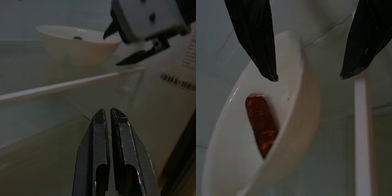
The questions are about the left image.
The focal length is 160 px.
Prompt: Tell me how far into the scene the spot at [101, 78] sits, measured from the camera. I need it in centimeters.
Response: 24.8 centimeters, roughly.

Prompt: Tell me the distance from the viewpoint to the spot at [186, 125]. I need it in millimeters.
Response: Roughly 338 millimeters.

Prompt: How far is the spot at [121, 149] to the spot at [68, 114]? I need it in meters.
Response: Straight line: 0.487 meters.

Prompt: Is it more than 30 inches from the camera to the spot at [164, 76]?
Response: no

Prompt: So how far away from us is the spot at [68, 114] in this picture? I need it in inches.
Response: About 21.4 inches.

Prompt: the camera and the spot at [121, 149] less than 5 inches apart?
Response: yes

